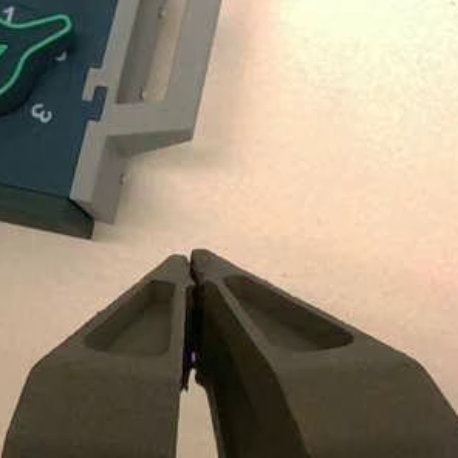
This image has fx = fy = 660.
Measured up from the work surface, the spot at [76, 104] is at 8.7cm.
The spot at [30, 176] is 8.6cm above the work surface.
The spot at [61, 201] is 8.5cm above the work surface.
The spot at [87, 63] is 8.7cm above the work surface.
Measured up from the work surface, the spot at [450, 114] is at 0.0cm.
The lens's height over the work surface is 36.7cm.
